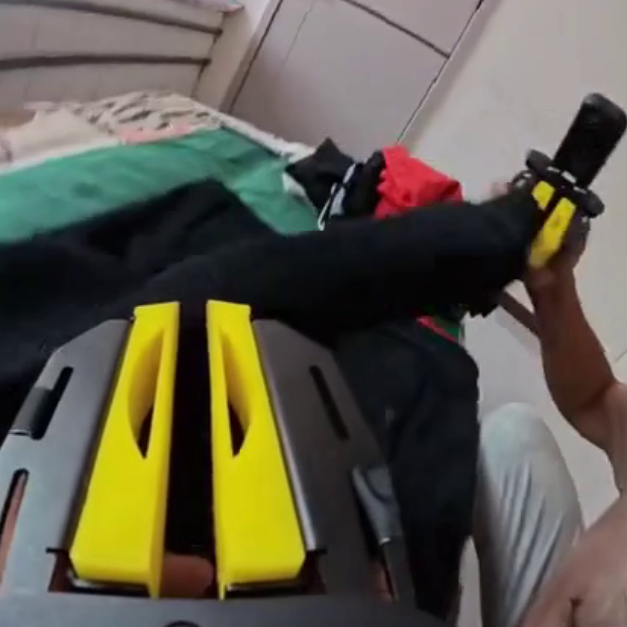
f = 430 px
Estimate the distance that separates the spot at pixel column 330, row 182 and the spot at pixel column 270, row 90.
a) 1.09 m
b) 0.53 m
c) 2.24 m
c
Measure how far the spot at pixel column 154, row 618 and the spot at pixel column 390, row 128 are from each other.
a) 1.72 m
b) 3.18 m
b
What's the distance from my viewpoint to the spot at pixel column 486, row 176?
a) 2.79 m
b) 1.32 m
a
What distance is there between the spot at pixel column 485, row 172 and the spot at pixel column 486, row 176?
a) 0.06 m
b) 0.03 m
b
The spot at pixel column 154, row 618 and the spot at pixel column 390, row 128: which of them is farther from the lens?
a) the spot at pixel column 390, row 128
b) the spot at pixel column 154, row 618
a
The spot at pixel column 270, row 90 or the spot at pixel column 330, row 182, farther from camera?
a) the spot at pixel column 330, row 182
b) the spot at pixel column 270, row 90
b
How far back from the lens is the spot at pixel column 485, row 172?
a) 0.41 m
b) 1.47 m
c) 2.79 m
d) 0.78 m
c
